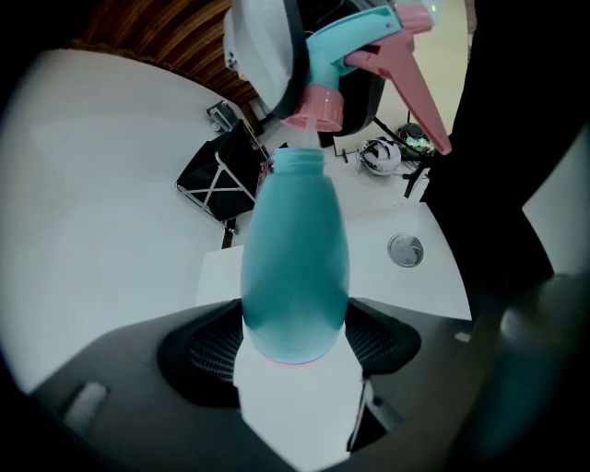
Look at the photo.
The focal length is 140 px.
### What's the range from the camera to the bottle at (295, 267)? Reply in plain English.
The camera is 6.0 cm from the bottle at (295, 267).

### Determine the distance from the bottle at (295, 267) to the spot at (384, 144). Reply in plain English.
Somewhere around 136.7 cm.

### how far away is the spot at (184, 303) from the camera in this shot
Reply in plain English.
The depth is 78.9 cm.

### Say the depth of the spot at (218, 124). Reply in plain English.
The spot at (218, 124) sits about 138.6 cm away.

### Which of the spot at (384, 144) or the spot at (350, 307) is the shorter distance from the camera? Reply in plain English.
The spot at (350, 307) is in front.

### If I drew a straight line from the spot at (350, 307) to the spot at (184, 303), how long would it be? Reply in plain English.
approx 119.5 cm

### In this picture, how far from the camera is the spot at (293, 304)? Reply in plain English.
Roughly 6.1 cm.

